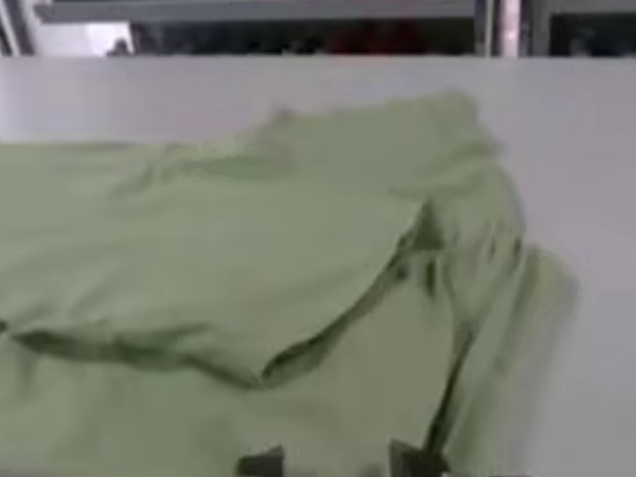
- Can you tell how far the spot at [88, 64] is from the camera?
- Around 32.1 inches.
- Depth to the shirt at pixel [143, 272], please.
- Around 16.5 inches.
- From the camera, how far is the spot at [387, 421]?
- Around 11.8 inches.
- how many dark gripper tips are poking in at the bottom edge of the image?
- two
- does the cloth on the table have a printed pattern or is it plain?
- It's plain, with no printed pattern, just folds and wrinkles.
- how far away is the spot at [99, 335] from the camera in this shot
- Around 14.5 inches.
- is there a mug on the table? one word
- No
